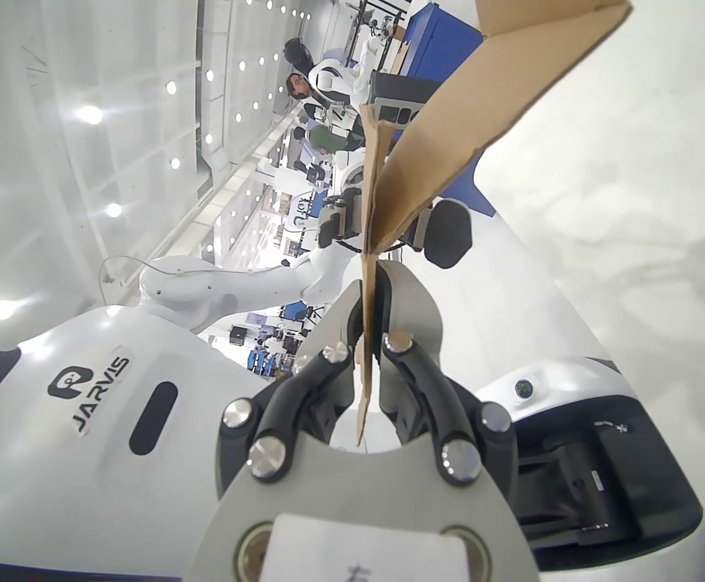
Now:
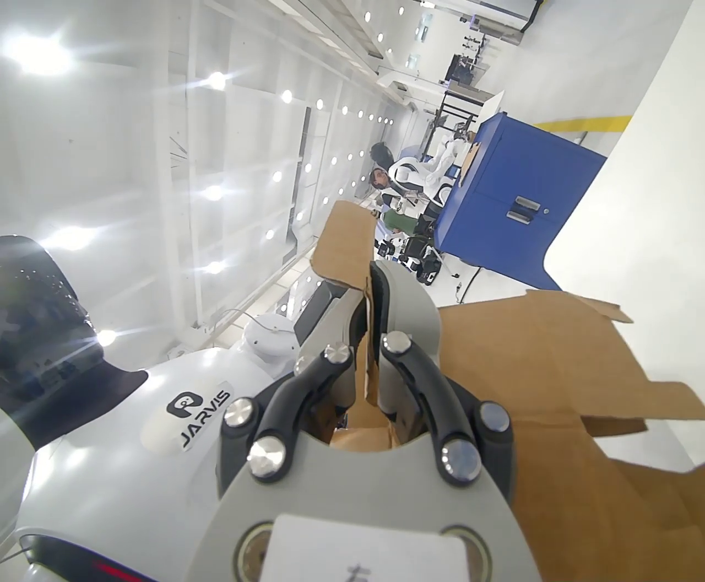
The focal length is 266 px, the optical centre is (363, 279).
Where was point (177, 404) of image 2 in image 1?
[60, 384]
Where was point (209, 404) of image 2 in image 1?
[103, 376]
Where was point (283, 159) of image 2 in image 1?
[177, 64]
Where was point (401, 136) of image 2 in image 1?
[322, 35]
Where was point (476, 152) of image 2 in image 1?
[405, 53]
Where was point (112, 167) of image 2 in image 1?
out of view
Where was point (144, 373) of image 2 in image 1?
[17, 351]
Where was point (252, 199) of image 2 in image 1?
[144, 119]
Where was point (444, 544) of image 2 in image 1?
on the gripper
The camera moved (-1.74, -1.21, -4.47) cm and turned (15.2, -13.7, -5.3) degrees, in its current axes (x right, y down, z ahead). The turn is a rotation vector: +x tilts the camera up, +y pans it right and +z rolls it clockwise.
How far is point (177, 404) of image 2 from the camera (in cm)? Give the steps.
Match in image 1: (60, 384)
Lens distortion: too large to triangulate
Depth by eye ≈ 27.4 cm
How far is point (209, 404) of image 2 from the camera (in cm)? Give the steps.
Match in image 1: (103, 376)
Lens distortion: too large to triangulate
Depth by eye ≈ 28.5 cm
